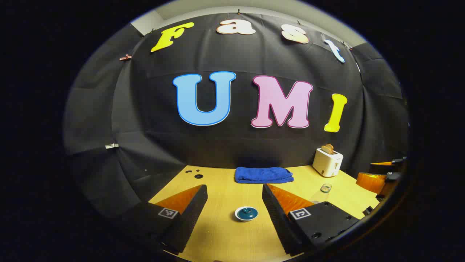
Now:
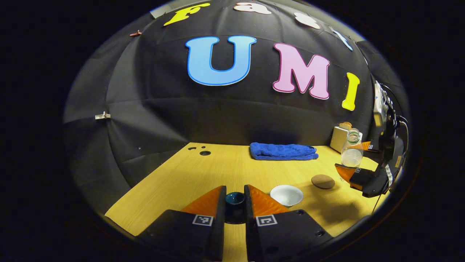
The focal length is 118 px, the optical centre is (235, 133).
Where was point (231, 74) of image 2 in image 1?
[214, 115]
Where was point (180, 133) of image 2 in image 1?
[178, 158]
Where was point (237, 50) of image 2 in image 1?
[218, 90]
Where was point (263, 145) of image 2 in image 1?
[246, 170]
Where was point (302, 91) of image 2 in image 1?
[280, 124]
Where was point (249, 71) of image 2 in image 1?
[230, 111]
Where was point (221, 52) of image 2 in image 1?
[205, 91]
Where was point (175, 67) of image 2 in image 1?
[167, 106]
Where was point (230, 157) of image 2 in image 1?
[218, 180]
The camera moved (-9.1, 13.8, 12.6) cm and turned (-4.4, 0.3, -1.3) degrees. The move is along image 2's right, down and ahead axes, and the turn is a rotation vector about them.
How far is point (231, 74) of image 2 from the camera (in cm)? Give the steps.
In image 1: (214, 115)
Lens distortion: too large to triangulate
Estimated depth ≈ 47.4 cm
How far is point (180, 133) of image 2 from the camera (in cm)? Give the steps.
In image 1: (178, 158)
Lens distortion: too large to triangulate
Estimated depth ≈ 65.1 cm
